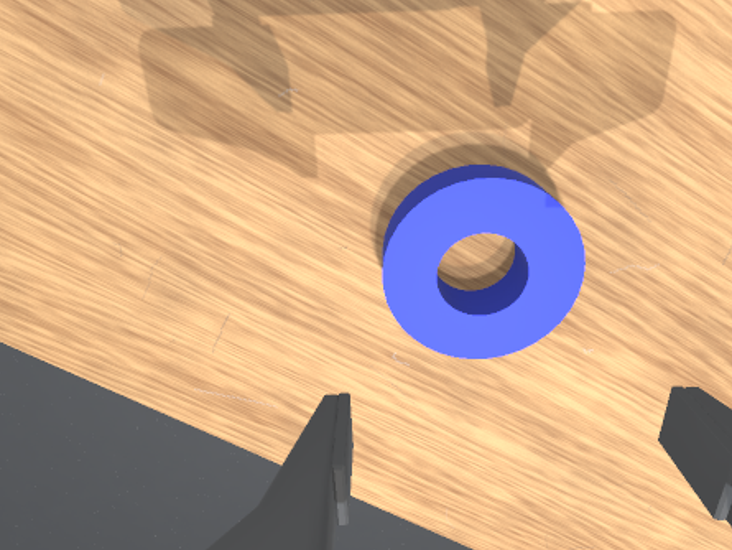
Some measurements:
Query: How much farther into the scene does pixel (384,394) lie than pixel (724,50), in millimeters?
Result: 67
Query: Which is further into the scene, pixel (119,376) or pixel (444,93)?
Result: pixel (119,376)
Query: Work out whether pixel (571,135) or pixel (298,420) is the more distant one.
Result: pixel (298,420)
Query: Based on this photo, what's the distance between pixel (571,135) and pixel (384,394), in millimeters?
Result: 130
Query: How far does the camera sit from pixel (558,22), in millimeters?
Result: 145
